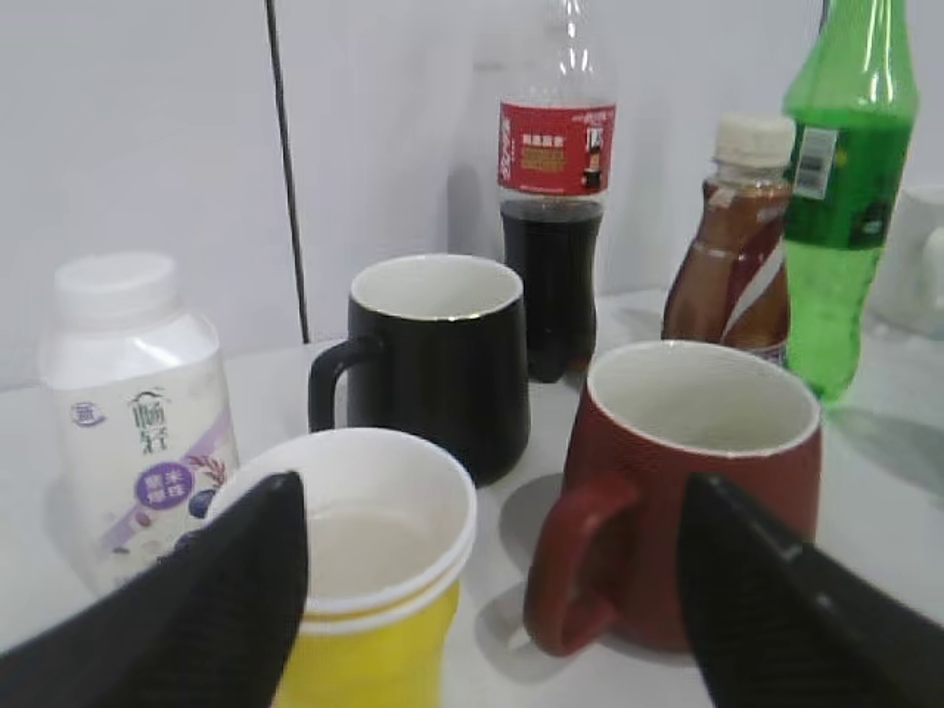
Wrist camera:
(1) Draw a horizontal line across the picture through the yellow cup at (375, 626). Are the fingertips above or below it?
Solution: above
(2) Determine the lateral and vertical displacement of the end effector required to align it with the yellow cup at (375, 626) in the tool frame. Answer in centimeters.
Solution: 2.5 left, 5.2 down
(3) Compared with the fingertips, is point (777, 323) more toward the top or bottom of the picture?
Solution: top
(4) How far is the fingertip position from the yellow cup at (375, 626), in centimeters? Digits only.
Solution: 6.6
